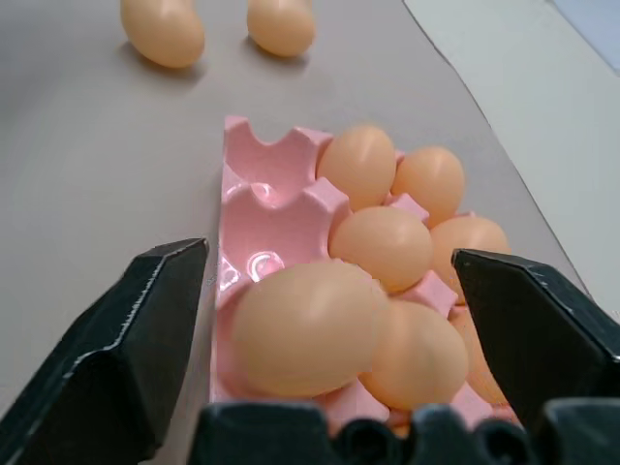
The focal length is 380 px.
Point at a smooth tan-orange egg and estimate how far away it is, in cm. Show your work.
Position in the image: (384, 239)
Endpoints: (346, 219), (427, 269)
Apparent size = √((427 - 346)² + (269 - 219)²) = 95 px
Physical size ≈ 3.9 cm
Depth = focal length · physical size / apparent size = 380 · 3.9 / 95 = 15.6 cm
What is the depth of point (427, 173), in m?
0.196
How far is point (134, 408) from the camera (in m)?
0.061
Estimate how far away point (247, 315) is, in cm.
11.9
